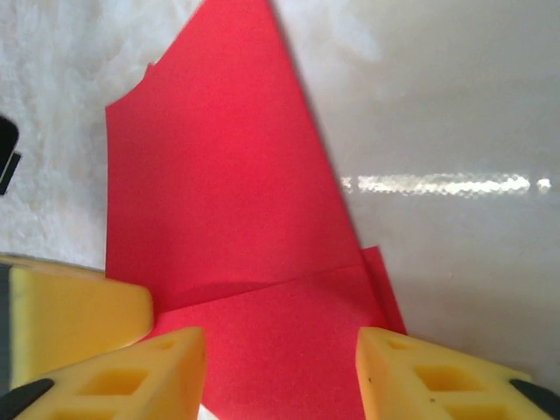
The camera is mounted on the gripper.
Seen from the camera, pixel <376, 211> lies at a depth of 8.9 cm.
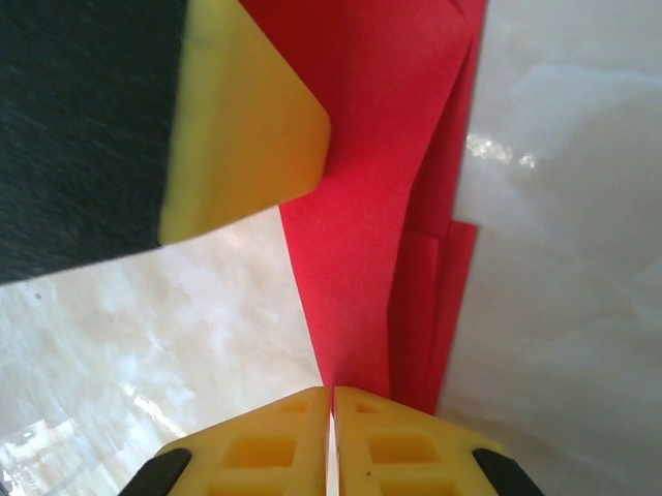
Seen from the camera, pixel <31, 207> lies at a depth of 4.2 cm.
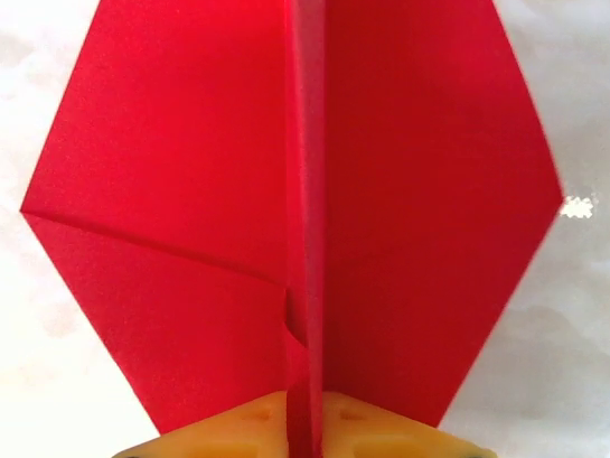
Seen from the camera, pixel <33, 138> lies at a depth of 9.9 cm.
